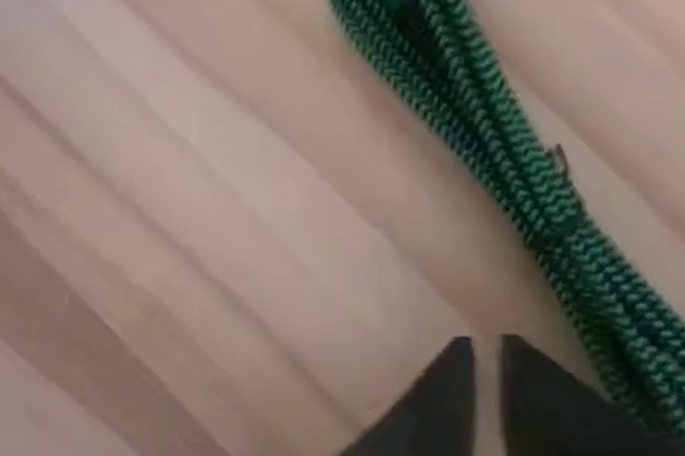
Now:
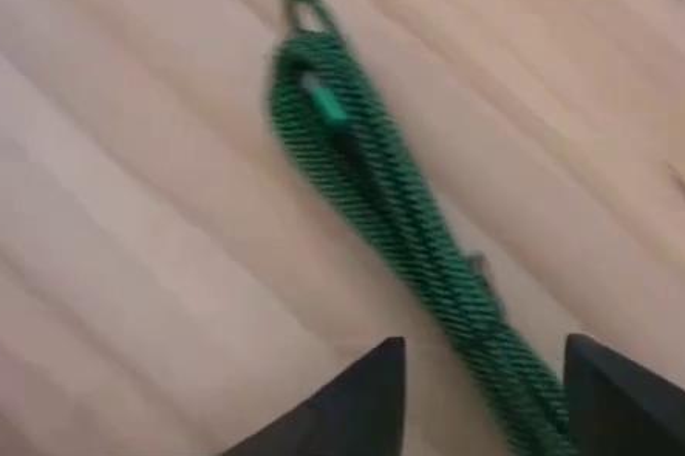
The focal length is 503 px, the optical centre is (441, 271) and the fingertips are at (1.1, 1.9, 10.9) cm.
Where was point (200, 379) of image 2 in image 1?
[269, 280]
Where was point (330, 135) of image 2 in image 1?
[399, 15]
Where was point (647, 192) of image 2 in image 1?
out of view
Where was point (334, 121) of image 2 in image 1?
out of view
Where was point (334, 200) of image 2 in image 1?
[398, 86]
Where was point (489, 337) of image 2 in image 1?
[569, 232]
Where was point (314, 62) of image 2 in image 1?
out of view
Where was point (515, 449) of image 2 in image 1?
[593, 354]
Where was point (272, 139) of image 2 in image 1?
[340, 31]
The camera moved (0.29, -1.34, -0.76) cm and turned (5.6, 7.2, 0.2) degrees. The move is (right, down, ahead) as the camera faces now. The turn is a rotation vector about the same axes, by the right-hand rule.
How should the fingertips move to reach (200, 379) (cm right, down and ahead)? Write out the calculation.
In image 1: (269, 280)
Lens distortion: small
Corrected for the turn = (269, 280) rotated by (-5.6, -7.2, -0.2) degrees = (193, 332)
Disparity in y = 332 − 379 = -47 px
Pixels from centre = 332 − 271 = 61 px
Depth = (focal length × move down − pixels from centre × move ahead) / disparity = (503 × (-1.34) − 61 × (-0.76)) / (-47) = (-674.02 − (-46.36)) / (-47) = -627.66 / (-47) = 13.4 cm
Right of the camera = (x − centre x) × depth / focal length = (200 − 441) × 13.4 / 503 = -6.4 cm
Down from the camera = (y − centre y) × depth / focal length = (379 − 271) × 13.4 / 503 = 2.9 cm
From the fingertips = (right, down, depth) − fingertips = (-6.4, 2.9, 13.4) − (1.1, 1.9, 10.9) = (-7.5, 1.0, 2.5) cm
Between the fingers? no
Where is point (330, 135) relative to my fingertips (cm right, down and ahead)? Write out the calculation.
In image 1: (399, 15)
Lens distortion: small
Corrected for the turn = (399, 15) rotated by (-5.6, -7.2, -0.2) degrees = (337, 70)
Disparity in y = 70 − 135 = -65 px
Pixels from centre = 70 − 271 = -201 px
Depth = (focal length × move down − pixels from centre × move ahead) / disparity = (503 × (-1.34) − (-201) × (-0.76)) / (-65) = (-674.02 − 152.76) / (-65) = -826.78 / (-65) = 12.7 cm
Right of the camera = (x − centre x) × depth / focal length = (330 − 441) × 12.7 / 503 = -2.8 cm
Down from the camera = (y − centre y) × depth / focal length = (135 − 271) × 12.7 / 503 = -3.4 cm
From the fingertips = (right, down, depth) − fingertips = (-2.8, -3.4, 12.7) − (1.1, 1.9, 10.9) = (-3.9, -5.3, 1.8) cm
Between the fingers? no
